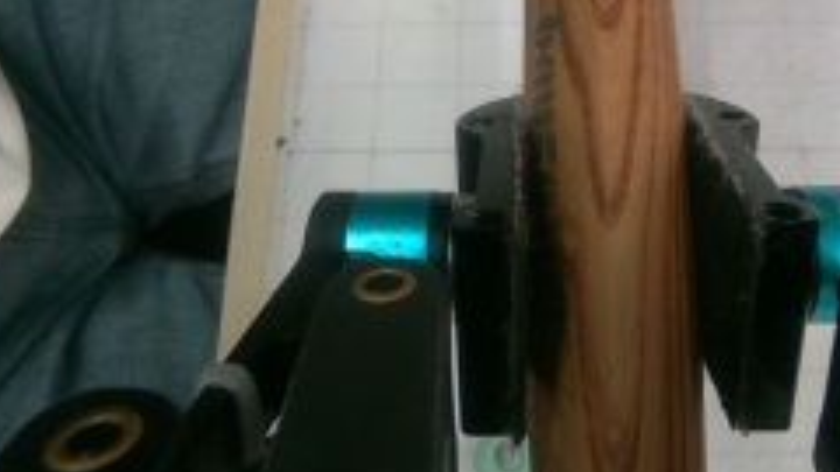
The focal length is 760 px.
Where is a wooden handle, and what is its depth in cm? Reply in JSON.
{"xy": [617, 372], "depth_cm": 7.5}
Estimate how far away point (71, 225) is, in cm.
31.4
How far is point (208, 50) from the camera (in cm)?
33.9
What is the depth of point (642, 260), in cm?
7.9
